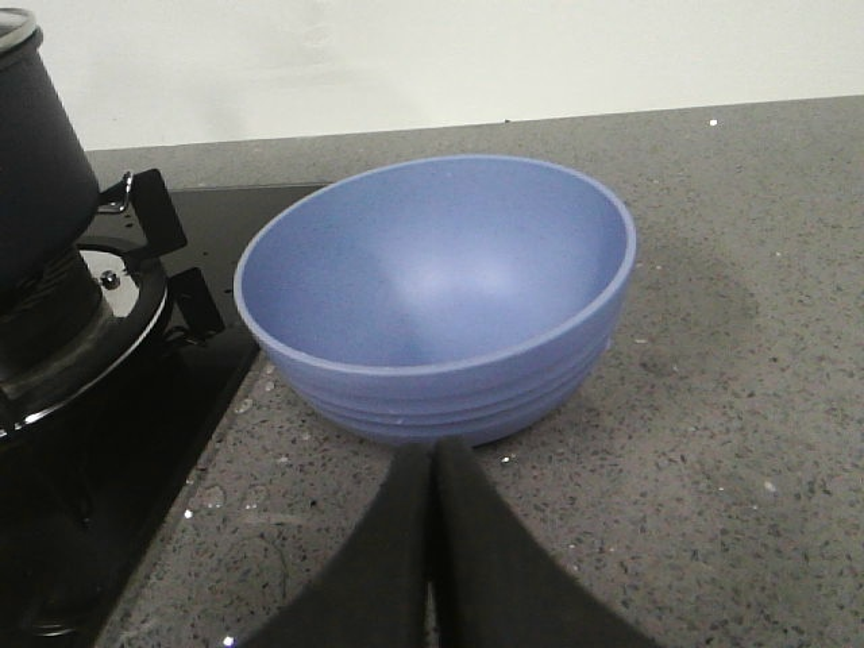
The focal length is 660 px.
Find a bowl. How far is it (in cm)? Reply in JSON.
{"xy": [440, 304], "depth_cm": 31.7}
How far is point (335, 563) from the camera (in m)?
0.08
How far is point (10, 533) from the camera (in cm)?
25.5
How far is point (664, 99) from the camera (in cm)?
50.1
